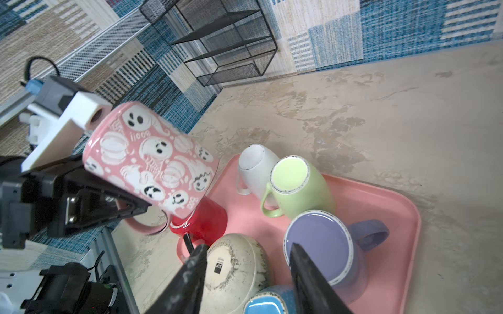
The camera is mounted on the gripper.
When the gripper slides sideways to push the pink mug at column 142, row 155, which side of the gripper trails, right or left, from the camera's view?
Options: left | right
right

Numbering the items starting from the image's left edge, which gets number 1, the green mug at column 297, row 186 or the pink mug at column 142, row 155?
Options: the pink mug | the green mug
the pink mug

